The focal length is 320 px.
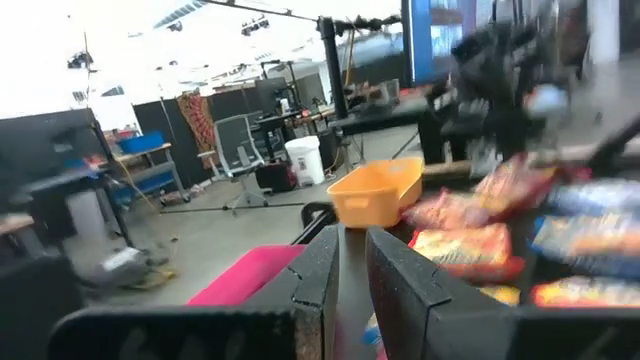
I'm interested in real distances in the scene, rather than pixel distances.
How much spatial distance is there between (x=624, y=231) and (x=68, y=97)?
5323 mm

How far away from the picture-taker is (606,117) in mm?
3362

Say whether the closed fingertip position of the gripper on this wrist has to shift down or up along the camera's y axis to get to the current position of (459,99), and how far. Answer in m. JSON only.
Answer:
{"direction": "up", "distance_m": 0.155}

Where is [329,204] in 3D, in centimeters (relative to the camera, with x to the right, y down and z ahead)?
(1.4, 4.7, 71.0)

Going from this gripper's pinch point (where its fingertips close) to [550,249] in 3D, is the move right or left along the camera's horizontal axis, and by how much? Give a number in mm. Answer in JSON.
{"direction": "right", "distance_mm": 245}

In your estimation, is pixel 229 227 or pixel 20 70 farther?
pixel 20 70

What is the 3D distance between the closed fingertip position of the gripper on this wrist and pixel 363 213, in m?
0.480

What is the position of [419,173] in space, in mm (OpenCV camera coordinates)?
(204, -20, 687)

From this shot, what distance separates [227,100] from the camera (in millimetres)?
5166

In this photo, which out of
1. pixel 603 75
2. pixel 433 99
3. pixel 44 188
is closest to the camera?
pixel 433 99

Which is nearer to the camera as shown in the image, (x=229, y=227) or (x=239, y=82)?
(x=229, y=227)

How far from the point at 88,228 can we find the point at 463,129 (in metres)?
3.641

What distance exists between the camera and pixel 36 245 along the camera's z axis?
224.5 cm

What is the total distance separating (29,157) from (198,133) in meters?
2.796

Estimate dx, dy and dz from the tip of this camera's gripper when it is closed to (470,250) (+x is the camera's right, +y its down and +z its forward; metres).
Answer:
(0.166, 0.062, 0.275)

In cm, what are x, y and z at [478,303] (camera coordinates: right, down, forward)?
(2.8, 2.2, 5.9)

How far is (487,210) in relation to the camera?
19.41 inches

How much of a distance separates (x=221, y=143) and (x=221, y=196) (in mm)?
1303

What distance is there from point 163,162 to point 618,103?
5839 millimetres

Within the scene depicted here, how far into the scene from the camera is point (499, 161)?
2.275 feet

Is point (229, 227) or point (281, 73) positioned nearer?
point (229, 227)

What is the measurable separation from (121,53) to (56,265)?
388.3 centimetres

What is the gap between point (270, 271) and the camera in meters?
0.473

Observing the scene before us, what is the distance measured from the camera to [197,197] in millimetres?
4911

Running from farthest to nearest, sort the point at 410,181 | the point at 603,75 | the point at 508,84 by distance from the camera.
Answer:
the point at 603,75
the point at 410,181
the point at 508,84

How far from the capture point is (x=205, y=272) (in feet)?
8.246

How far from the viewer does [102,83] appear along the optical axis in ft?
14.912
